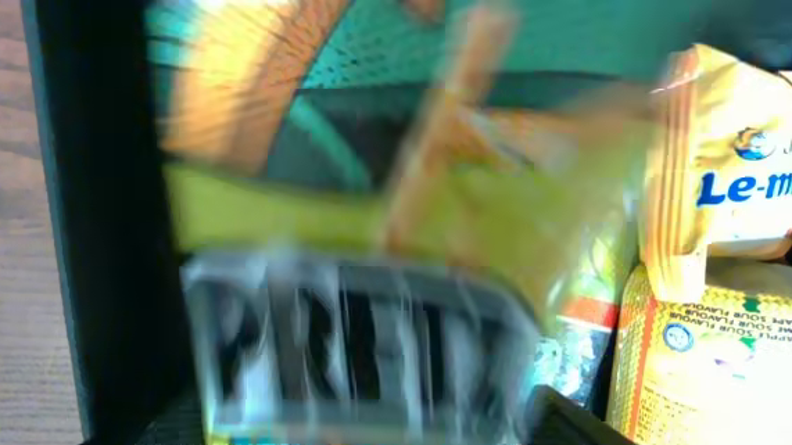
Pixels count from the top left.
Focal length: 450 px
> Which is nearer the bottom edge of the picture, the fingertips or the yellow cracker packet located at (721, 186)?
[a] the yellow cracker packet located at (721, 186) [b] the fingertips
[b]
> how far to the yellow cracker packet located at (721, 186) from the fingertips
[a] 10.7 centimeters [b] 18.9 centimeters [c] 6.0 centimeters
[a]
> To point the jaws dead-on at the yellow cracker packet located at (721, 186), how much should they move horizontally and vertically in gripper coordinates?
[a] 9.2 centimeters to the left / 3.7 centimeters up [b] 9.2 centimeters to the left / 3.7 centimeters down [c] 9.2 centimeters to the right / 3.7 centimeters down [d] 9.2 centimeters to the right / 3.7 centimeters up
[d]
